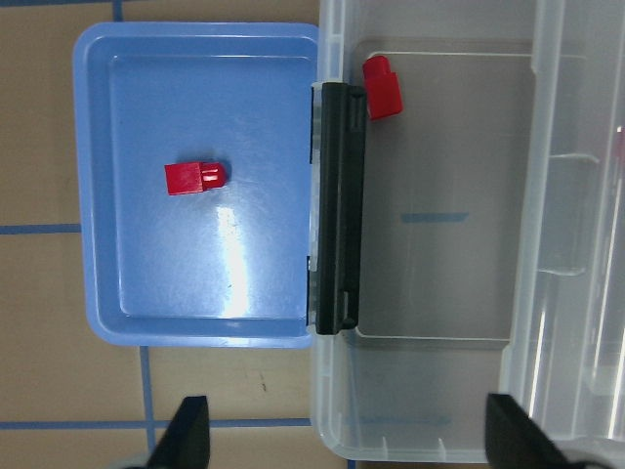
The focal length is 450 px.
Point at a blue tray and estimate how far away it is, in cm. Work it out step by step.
Pixel: (196, 269)
Opposite edges: (193, 345), (195, 23)
Apparent span = √((195 − 193)² + (345 − 23)²) = 322 px
Actual span ≈ 33.5 cm
Distance = focal length × actual span / apparent span = 450 × 33.5 / 322 = 46.8 cm
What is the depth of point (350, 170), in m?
0.320
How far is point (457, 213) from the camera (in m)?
0.490
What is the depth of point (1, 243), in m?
0.507
